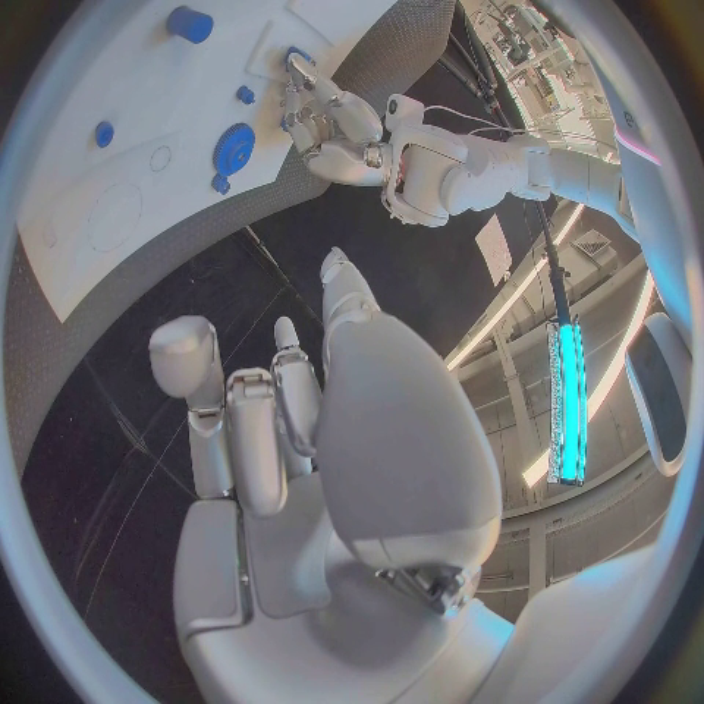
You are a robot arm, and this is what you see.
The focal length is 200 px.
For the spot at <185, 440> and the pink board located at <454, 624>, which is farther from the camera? No pink board in view
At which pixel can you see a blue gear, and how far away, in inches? <235, 147>, 6.9 inches
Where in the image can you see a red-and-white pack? Red-and-white pack not found
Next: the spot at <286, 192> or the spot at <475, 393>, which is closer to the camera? The spot at <286, 192>
